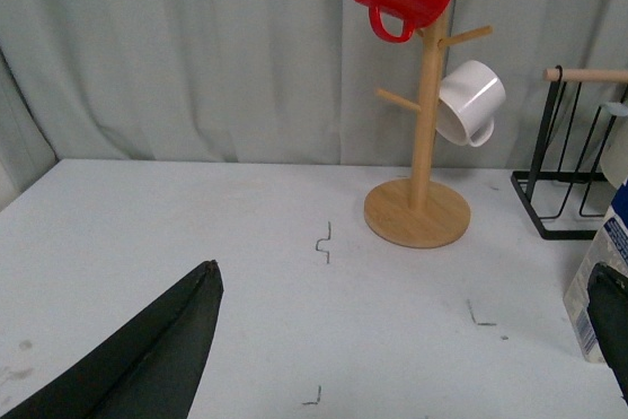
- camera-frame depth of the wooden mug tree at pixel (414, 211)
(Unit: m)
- 0.522 metres
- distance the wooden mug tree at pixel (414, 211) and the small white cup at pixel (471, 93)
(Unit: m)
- 0.149 metres
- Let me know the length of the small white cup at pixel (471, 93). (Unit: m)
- 0.089 metres
